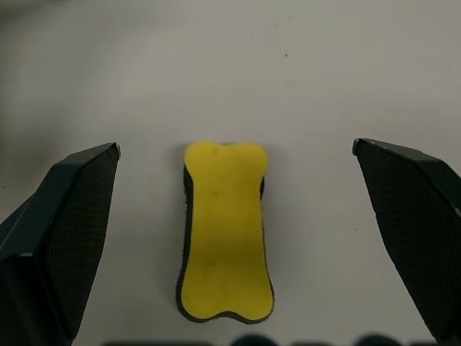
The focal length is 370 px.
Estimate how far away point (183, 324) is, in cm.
13.7
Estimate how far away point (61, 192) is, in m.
0.069
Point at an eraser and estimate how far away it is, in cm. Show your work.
Pixel: (225, 229)
Edges: (225, 316), (228, 143)
Span in pixels = √((228 - 225)² + (316 - 143)²) = 173 px
Actual span ≈ 6.4 cm
Depth = focal length · actual span / span in pixels = 370 · 6.4 / 173 = 13.7 cm
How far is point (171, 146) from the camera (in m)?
0.163
